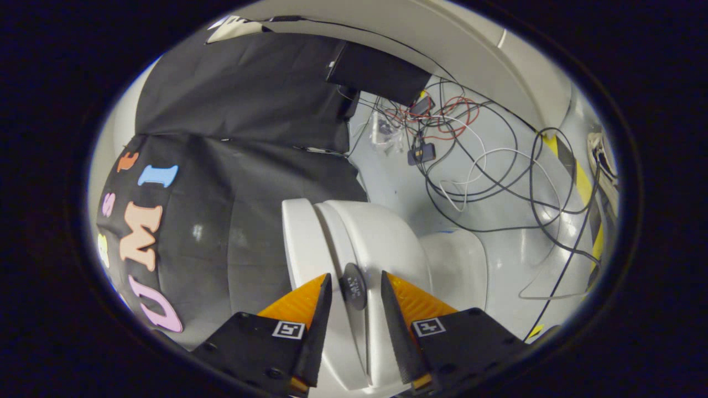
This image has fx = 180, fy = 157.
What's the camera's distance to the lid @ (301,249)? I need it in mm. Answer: Approx. 147 mm
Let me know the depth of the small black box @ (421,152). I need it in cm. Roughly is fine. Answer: Approx. 51 cm
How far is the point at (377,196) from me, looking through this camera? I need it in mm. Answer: Approx. 787 mm
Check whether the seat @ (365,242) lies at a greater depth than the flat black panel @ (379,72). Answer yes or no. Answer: No
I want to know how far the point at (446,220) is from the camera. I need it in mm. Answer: Approx. 458 mm
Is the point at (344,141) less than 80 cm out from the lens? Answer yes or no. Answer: No
